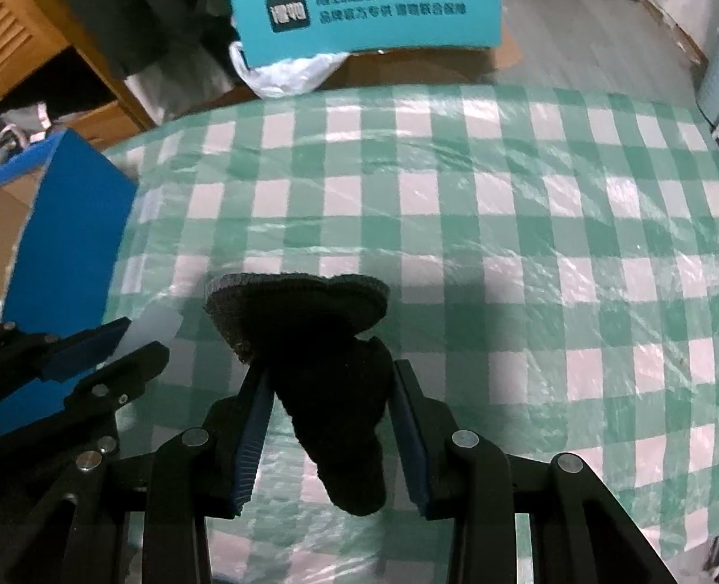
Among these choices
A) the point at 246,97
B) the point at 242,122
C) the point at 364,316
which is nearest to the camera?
the point at 364,316

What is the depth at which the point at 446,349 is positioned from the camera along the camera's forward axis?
0.237 meters

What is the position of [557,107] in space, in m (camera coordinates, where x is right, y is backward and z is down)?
(0.180, -0.256, -0.160)

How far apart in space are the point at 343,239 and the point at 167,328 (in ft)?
0.488

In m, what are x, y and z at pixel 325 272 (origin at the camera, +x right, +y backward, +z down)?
(-0.025, -0.266, -0.014)

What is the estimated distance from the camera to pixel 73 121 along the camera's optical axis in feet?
2.225

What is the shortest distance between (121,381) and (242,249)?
0.541 ft

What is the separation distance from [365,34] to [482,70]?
0.651ft

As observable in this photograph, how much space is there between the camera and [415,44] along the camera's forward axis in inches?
15.18

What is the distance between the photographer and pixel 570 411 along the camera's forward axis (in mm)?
208

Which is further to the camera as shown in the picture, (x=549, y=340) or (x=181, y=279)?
(x=181, y=279)

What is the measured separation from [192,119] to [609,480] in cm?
48.1

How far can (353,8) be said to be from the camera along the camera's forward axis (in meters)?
0.347

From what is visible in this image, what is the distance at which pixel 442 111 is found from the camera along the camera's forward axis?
276 mm

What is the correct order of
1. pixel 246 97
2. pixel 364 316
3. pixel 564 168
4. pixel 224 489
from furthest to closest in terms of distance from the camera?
1. pixel 246 97
2. pixel 564 168
3. pixel 364 316
4. pixel 224 489

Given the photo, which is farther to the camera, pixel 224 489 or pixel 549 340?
pixel 549 340

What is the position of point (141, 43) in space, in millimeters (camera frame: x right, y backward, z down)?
(-345, -404, -403)

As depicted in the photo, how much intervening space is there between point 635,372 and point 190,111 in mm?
905

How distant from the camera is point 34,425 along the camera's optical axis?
0.266 ft

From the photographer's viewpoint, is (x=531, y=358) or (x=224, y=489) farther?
(x=531, y=358)

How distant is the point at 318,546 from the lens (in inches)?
7.51

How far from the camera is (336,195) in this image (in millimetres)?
281

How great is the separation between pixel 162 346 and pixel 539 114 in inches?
12.91
